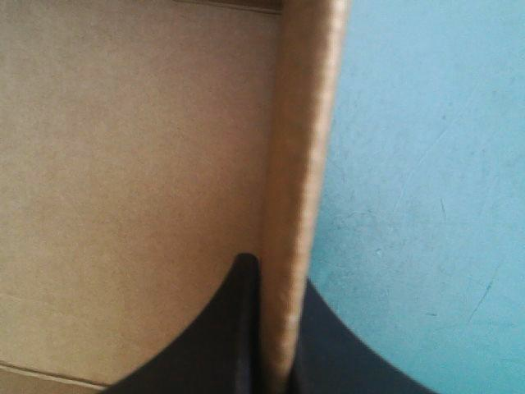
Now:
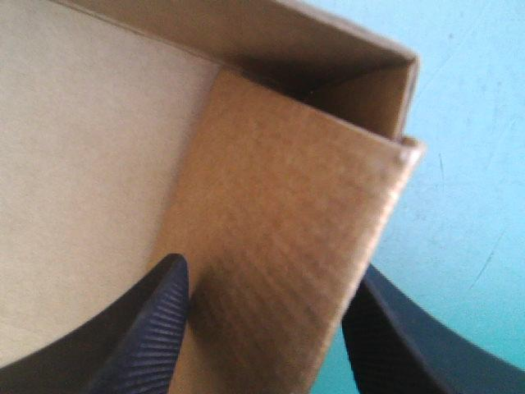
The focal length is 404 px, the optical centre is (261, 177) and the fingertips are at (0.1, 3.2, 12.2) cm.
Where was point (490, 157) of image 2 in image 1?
[482, 204]
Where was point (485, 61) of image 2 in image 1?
[471, 135]
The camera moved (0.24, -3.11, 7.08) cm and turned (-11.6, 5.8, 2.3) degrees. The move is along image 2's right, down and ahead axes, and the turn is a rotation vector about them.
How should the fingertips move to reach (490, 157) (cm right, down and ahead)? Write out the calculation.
Same point in image 1: (482, 204)
Lens distortion: small
Corrected for the turn = (482, 204) rotated by (11.6, -5.8, -2.3) degrees = (432, 115)
Shift in x = 432 - 490 = -58 px
Pixels from centre = 432 - 261 = 171 px
Depth = (focal length · move right - pixels from centre · move ahead) / shift = (404 · 0.24 - 171 · 7.08) / (-58) = (96.96 - 1210.68) / (-58) = -1113.72 / (-58) = 19.2 cm
Right of the camera = (x - centre x) · depth / focal length = (490 - 261) · 19.2 / 404 = 10.9 cm
Down from the camera = (y - centre y) · depth / focal length = (157 - 177) · 19.2 / 404 = -1.0 cm
Offset = (right, down, depth) - fingertips = (10.9, -1.0, 19.2) - (0.1, 3.2, 12.2) = (10.8, -4.2, 7.0) cm
Between the fingers? no
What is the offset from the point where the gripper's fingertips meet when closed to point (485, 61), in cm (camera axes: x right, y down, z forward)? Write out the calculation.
Same point in image 1: (471, 135)
Lens distortion: small
Corrected for the turn = (471, 135) rotated by (11.6, -5.8, -2.3) degrees = (426, 46)
Shift in x = 426 - 485 = -59 px
Pixels from centre = 426 - 261 = 165 px
Depth = (focal length · move right - pixels from centre · move ahead) / shift = (404 · 0.24 - 165 · 7.08) / (-59) = (96.96 - 1168.2) / (-59) = -1071.24 / (-59) = 18.2 cm
Right of the camera = (x - centre x) · depth / focal length = (485 - 261) · 18.2 / 404 = 10.1 cm
Down from the camera = (y - centre y) · depth / focal length = (61 - 177) · 18.2 / 404 = -5.2 cm
Offset = (right, down, depth) - fingertips = (10.1, -5.2, 18.2) - (0.1, 3.2, 12.2) = (10.0, -8.4, 6.0) cm
Between the fingers? no
